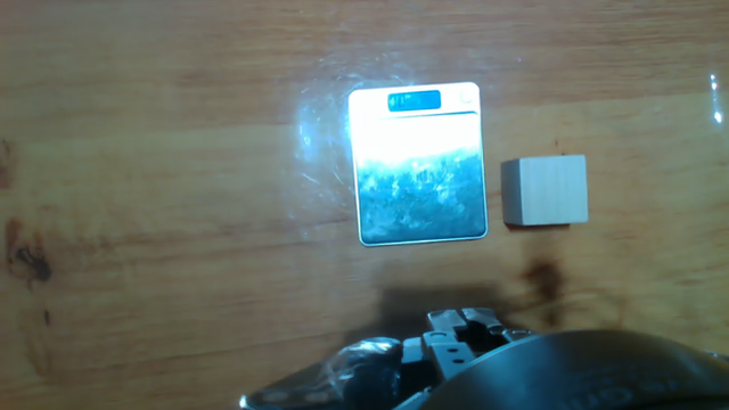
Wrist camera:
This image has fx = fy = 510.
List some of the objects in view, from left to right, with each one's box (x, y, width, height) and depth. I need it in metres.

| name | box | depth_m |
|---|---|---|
| silver digital scale | [349, 83, 139, 163] | 0.416 |
| white wooden cube | [501, 155, 88, 71] | 0.380 |

